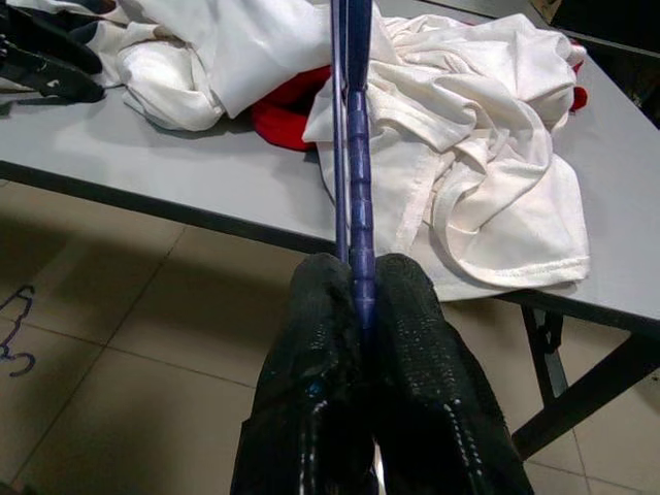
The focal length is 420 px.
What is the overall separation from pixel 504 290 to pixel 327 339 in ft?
0.748

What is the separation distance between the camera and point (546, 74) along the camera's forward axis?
0.312m

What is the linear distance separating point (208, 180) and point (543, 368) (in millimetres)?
491

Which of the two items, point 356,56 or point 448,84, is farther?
point 448,84

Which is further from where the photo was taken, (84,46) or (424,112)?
(84,46)

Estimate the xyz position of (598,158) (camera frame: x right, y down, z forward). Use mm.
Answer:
(275, -87, 431)

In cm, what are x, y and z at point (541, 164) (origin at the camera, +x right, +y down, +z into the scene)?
(14.0, -5.2, 27.9)

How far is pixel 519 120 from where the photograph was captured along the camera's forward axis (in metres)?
0.273

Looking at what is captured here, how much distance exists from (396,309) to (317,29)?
273 millimetres

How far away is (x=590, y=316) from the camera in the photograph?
28.3 centimetres

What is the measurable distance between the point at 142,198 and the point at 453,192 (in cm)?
19.5

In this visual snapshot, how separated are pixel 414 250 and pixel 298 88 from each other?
0.160 m

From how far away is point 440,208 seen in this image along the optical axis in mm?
255

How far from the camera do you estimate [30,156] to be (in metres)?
0.269

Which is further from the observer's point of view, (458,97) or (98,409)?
(98,409)

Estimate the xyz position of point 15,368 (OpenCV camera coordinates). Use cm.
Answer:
(-67.5, 26.9, 88.9)

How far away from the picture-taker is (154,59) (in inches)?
12.52

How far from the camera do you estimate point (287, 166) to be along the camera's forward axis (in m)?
0.315

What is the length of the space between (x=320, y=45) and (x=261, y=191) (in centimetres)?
11.0

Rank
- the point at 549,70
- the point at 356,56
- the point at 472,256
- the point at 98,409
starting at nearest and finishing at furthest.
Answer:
the point at 356,56 < the point at 472,256 < the point at 549,70 < the point at 98,409

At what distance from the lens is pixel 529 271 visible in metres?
0.262

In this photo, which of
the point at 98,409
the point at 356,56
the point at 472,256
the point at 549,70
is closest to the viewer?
the point at 356,56

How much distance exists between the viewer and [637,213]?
0.367m
